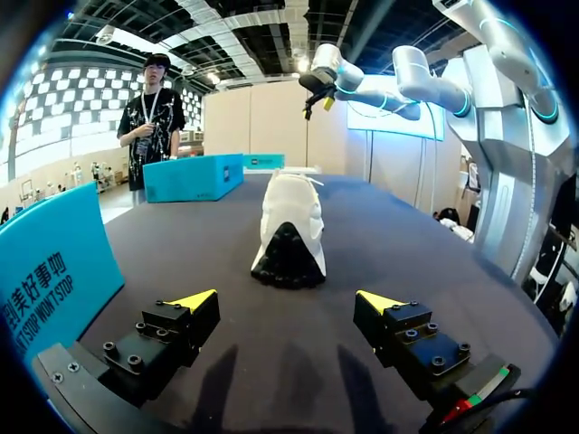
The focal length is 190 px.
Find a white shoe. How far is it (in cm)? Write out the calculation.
Location: (290, 261)
Edge pixels: (285, 287), (305, 177)
Apparent span = √((305 − 285)² + (287 − 177)²) = 112 px
True span ≈ 12.4 cm
Distance = focal length × true span / apparent span = 190 × 12.4 / 112 = 21.0 cm
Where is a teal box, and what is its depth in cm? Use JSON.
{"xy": [251, 160], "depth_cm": 188.0}
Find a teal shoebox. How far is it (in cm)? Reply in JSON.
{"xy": [195, 178], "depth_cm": 53.6}
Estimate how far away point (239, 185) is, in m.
0.800
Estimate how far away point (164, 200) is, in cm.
56.3
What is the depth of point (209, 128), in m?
2.475
